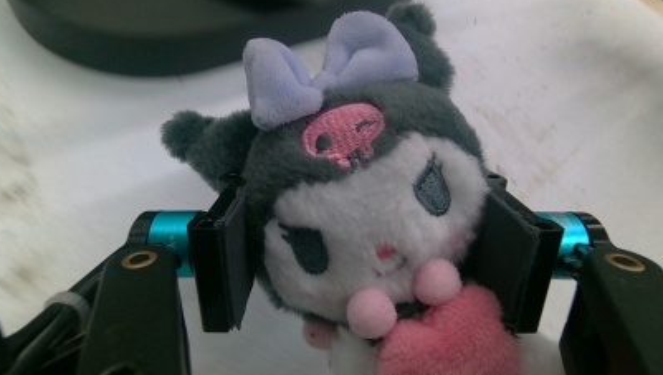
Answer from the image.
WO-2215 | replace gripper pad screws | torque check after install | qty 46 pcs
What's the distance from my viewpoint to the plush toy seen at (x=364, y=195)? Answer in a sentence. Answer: The estimated depth of the plush toy seen at (x=364, y=195) from the camera is 8.1 centimeters.
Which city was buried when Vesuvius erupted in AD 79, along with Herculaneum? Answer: Pompeii was buried in that eruption.
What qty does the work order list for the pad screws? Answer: The work order lists 46 pcs.
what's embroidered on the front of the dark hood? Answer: A pink skull
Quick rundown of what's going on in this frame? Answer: A two-jaw gripper has a plush character between its black pads. The toy has a dark grey hood, a white face, a lilac bow and a fuzzy pink piece at its front. The background is a whitish surface with part of a dark rounded object at the top.
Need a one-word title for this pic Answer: Plushie
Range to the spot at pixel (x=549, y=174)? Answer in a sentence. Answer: The distance from the camera to the spot at pixel (x=549, y=174) is 23.8 centimeters.
